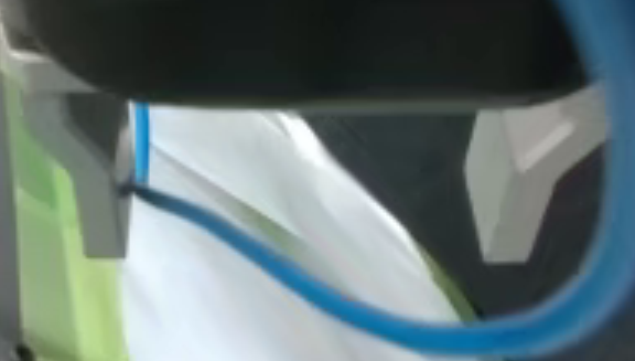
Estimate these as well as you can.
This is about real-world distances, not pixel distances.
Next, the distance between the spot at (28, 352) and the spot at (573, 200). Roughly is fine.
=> approximately 54 cm
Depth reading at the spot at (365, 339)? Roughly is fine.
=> approximately 62 cm
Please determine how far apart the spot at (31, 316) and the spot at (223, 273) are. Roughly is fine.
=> approximately 16 cm
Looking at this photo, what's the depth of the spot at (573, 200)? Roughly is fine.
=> approximately 79 cm
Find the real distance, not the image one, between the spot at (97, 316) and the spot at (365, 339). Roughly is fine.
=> approximately 25 cm
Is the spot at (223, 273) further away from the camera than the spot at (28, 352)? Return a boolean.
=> true
